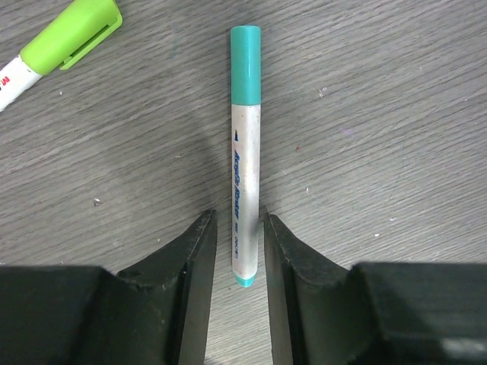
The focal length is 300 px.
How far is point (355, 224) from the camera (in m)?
0.162
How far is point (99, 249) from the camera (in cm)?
15.1
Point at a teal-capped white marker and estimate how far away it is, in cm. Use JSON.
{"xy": [245, 152], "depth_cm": 13.0}
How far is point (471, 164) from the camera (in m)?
0.157
